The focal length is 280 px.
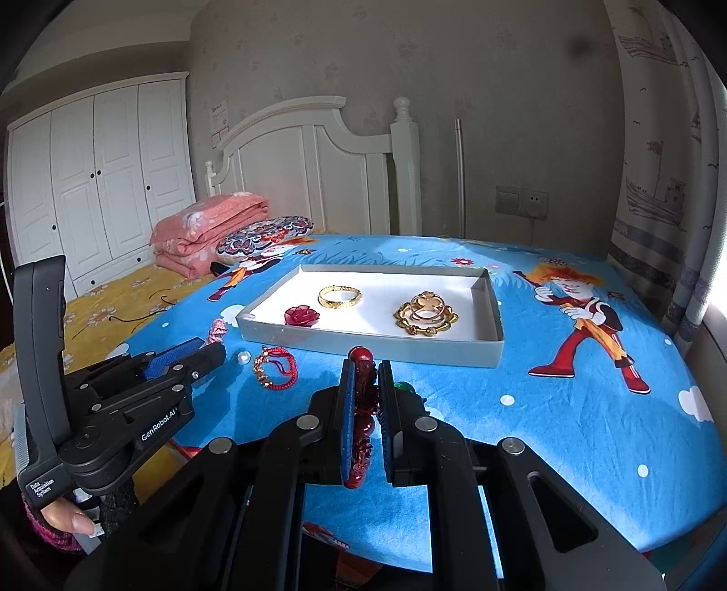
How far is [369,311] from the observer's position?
1.159ft

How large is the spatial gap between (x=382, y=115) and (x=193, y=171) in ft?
6.033

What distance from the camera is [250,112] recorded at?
1.241 meters

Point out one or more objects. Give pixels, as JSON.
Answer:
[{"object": "green pendant", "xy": [402, 387]}]

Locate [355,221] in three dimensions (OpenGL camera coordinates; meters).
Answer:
(-0.041, 0.316, -1.095)

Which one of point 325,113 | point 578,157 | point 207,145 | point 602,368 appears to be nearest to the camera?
point 602,368

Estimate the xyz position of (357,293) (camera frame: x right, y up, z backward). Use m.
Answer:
(-0.011, 0.010, -0.391)

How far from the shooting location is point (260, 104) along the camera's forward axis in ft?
3.851

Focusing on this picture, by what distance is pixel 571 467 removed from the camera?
13.4cm

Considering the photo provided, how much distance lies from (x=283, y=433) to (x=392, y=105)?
1071 mm

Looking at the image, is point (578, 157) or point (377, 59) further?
point (377, 59)

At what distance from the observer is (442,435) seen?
6.6 cm

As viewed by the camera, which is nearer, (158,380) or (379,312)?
(158,380)

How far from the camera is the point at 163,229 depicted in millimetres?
1206

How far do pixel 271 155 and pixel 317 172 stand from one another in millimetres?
330

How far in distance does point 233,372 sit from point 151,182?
2.252 metres

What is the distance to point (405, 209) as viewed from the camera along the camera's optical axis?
92.7 centimetres

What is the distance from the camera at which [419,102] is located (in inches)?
30.59
